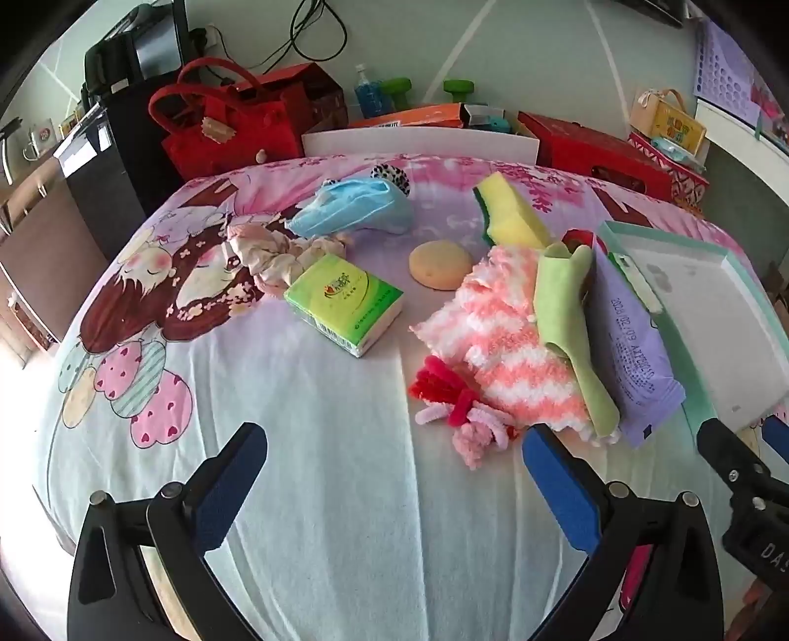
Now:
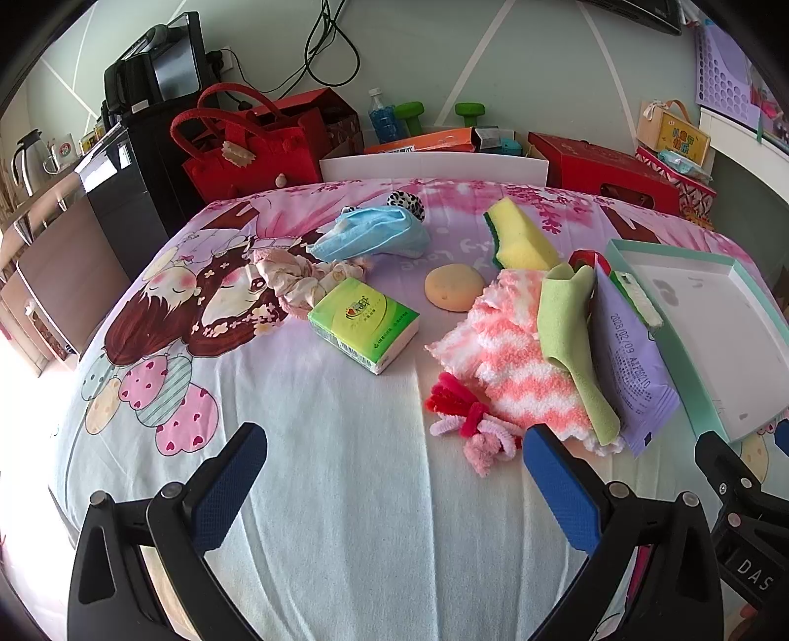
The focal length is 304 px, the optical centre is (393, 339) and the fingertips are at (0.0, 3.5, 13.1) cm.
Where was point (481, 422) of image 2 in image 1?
[471, 410]
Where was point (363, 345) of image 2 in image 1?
[343, 326]
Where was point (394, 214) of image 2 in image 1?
[378, 186]
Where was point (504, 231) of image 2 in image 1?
[494, 206]
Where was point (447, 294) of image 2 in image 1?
[432, 272]
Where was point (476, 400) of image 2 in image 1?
[465, 386]
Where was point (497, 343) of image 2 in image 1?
[489, 326]
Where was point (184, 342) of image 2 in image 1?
[159, 326]
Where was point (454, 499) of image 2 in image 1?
[442, 493]
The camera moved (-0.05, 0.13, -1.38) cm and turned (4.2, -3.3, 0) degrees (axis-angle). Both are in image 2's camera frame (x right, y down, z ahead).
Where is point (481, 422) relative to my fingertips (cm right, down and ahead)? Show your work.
In image 1: (471, 410)
Lens distortion: too large to triangulate
Depth by eye ≈ 14.7 cm
Right of the camera ≈ 4.6 cm
Down from the camera ≈ 4.3 cm
From the fingertips = (right, down, depth) - fingertips = (4.6, 4.3, 14.7) - (0.0, 3.5, 13.1) = (4.6, 0.8, 1.6) cm
If I closed now, would that point be between the fingertips? maybe
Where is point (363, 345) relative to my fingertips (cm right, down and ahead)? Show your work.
In image 1: (343, 326)
Lens distortion: small
With the camera's turn undone = (343, 326) rotated by (-4.2, 3.3, 0) degrees = (361, 348)
Disparity in y = 348 - 345 = 3 px, too small to triangulate
Depth by eye ≈ 18.9 cm
Right of the camera = (x - centre x) · depth / focal length = (363 - 393) · 18.9 / 304 = -1.9 cm
Down from the camera = (y - centre y) · depth / focal length = (345 - 339) · 18.9 / 304 = 0.4 cm
From the fingertips = (right, down, depth) - fingertips = (-1.9, 0.4, 18.9) - (0.0, 3.5, 13.1) = (-1.9, -3.1, 5.8) cm
If I closed now, would that point be between the fingertips? no
